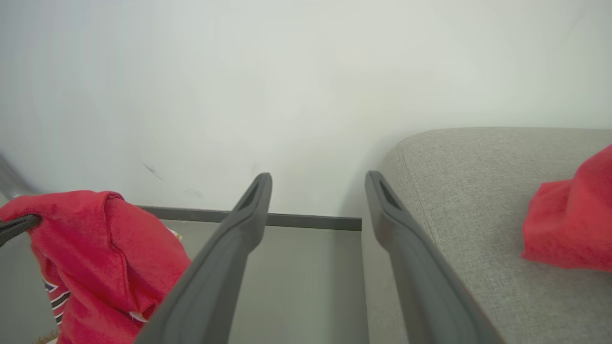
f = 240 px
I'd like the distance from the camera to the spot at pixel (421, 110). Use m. about 0.387 meters
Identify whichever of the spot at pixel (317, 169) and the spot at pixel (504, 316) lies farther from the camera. the spot at pixel (317, 169)
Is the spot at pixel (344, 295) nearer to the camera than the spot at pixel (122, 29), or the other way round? the spot at pixel (122, 29)
